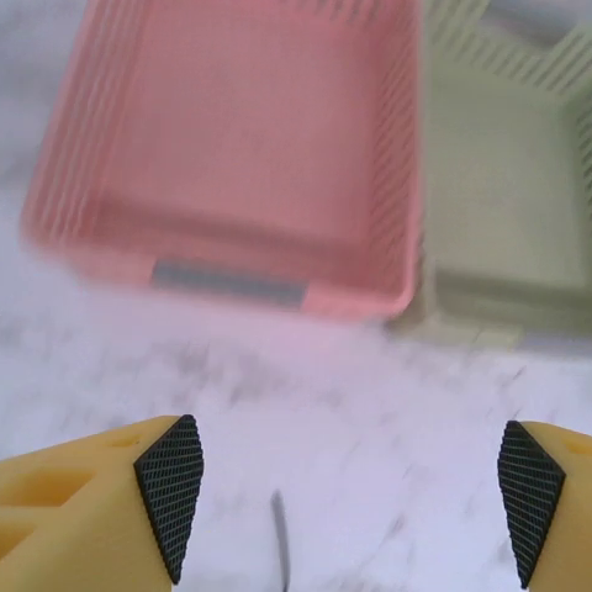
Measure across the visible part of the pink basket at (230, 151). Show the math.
True size ≈ 21.8 cm
Edges: (40, 159), (417, 159)
Size in pixels = 417 - 40 = 377 px
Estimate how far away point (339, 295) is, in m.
0.27
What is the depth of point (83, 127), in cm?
28.3
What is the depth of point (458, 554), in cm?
33.2
